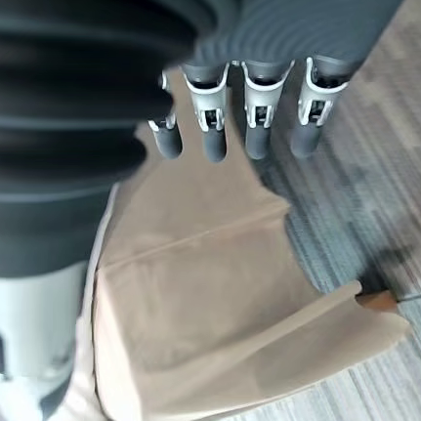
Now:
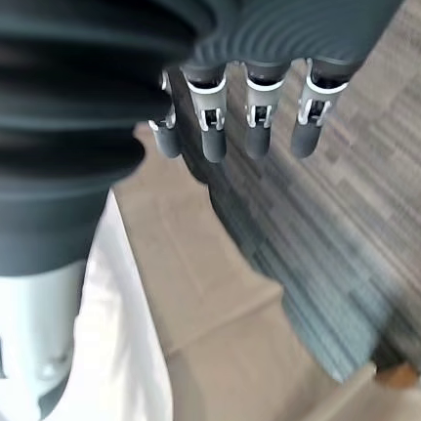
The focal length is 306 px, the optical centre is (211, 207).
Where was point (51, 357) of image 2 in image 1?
on the gripper
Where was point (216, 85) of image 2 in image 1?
on the gripper
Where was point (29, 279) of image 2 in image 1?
on the gripper
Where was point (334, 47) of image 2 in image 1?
on the gripper
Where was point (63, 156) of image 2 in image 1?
on the gripper
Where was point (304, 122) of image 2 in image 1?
on the gripper
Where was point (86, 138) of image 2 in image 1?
on the gripper
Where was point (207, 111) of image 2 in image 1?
on the gripper
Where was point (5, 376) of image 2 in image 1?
on the gripper
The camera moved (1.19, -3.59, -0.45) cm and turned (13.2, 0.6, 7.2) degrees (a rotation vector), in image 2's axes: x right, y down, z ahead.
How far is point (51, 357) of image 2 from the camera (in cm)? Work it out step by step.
Match in image 1: it moves with the camera, so can't triangulate
Estimated depth ≈ 8.4 cm
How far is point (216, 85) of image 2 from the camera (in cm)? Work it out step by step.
Match in image 1: it moves with the camera, so can't triangulate
Estimated depth ≈ 14.3 cm
